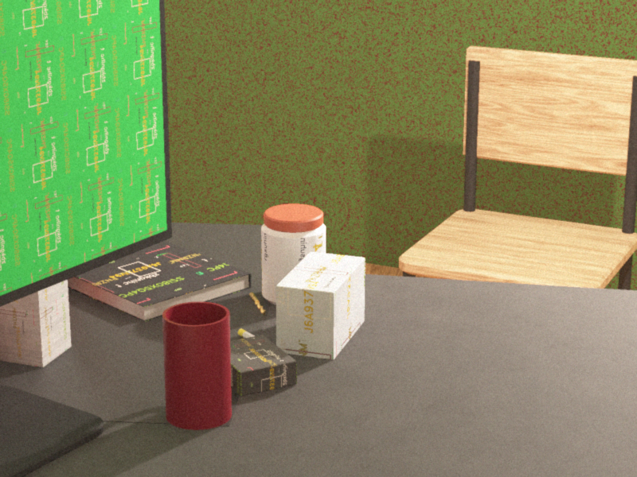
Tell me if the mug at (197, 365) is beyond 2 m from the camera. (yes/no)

No.

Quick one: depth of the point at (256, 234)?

2.08 m.

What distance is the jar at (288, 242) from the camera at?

1.78 m.

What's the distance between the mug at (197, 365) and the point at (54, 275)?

0.17 m.

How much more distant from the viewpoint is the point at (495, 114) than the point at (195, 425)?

1.92 m.

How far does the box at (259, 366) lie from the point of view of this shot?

1.58 m.

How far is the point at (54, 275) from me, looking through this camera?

1.50 m.

